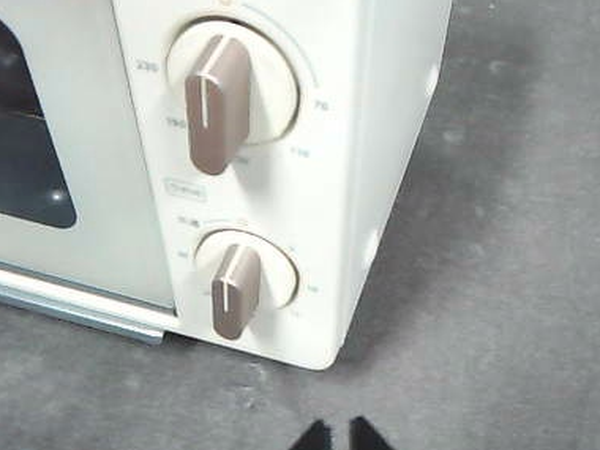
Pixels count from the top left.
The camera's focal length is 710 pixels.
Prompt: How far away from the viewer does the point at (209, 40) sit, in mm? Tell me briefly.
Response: Relative to the camera, the point at (209, 40) sits at a depth of 180 millimetres.

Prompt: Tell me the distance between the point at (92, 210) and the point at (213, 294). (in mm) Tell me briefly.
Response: The distance of the point at (92, 210) from the point at (213, 294) is about 59 millimetres.

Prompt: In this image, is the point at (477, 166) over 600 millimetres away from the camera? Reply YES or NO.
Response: NO

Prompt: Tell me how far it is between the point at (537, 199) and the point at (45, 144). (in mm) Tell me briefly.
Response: The Euclidean distance from the point at (537, 199) to the point at (45, 144) measures 257 millimetres.

